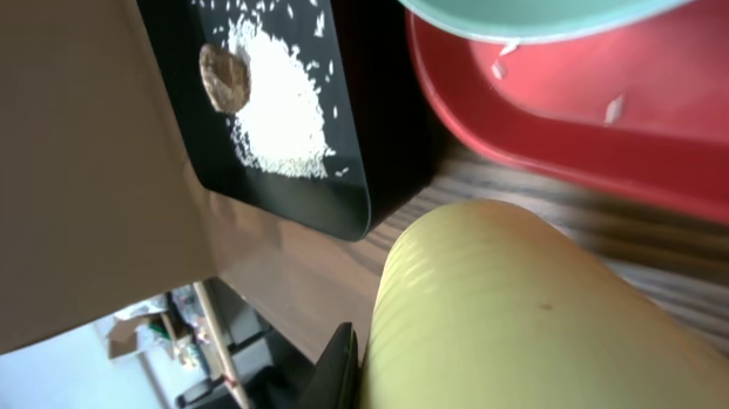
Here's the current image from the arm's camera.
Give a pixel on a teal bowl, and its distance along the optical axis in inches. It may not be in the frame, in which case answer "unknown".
(545, 13), 2.9 inches
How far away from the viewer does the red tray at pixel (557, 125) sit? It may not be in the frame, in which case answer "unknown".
4.6 inches
